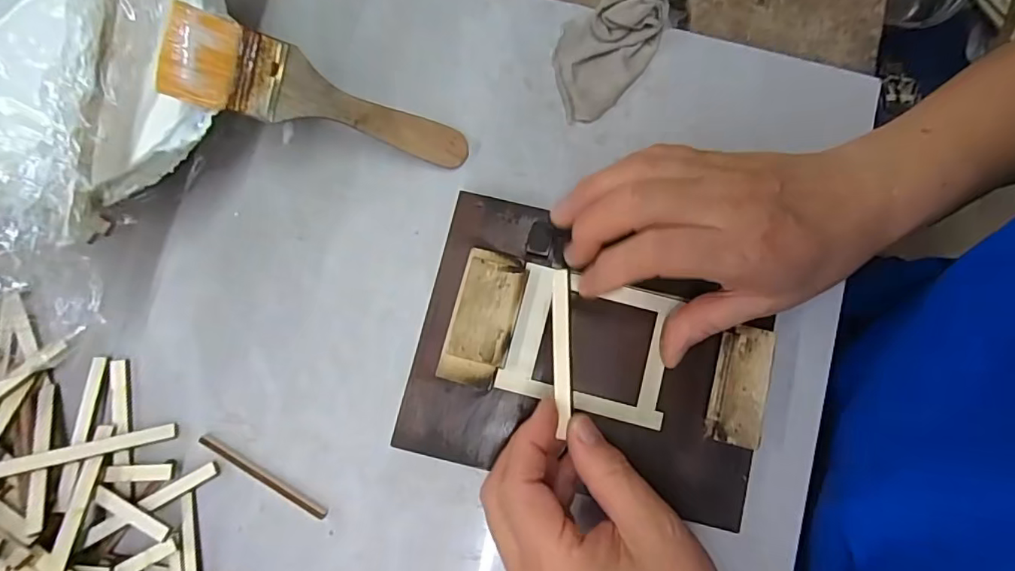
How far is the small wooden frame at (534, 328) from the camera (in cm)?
28.8
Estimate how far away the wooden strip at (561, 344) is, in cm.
25.0
